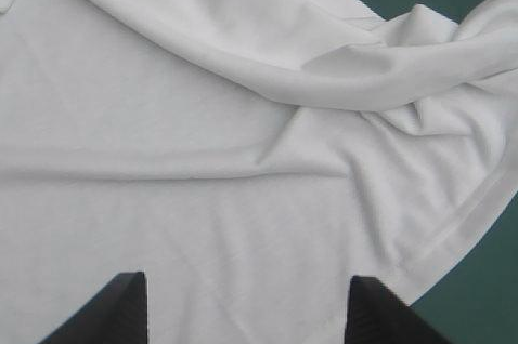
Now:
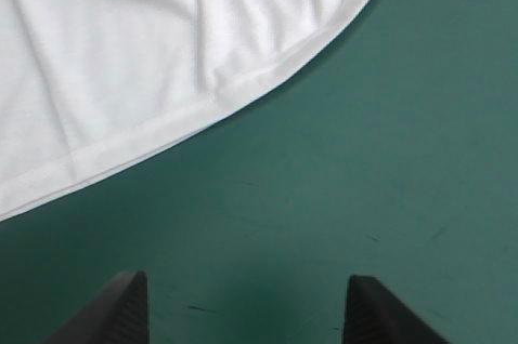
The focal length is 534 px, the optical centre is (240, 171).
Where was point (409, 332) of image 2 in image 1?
on the gripper
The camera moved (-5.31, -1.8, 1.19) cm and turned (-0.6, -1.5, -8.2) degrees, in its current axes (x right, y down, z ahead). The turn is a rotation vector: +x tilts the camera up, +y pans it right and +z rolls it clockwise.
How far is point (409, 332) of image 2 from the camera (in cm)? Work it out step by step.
Match in image 1: it moves with the camera, so can't triangulate
Estimated depth ≈ 9.2 cm
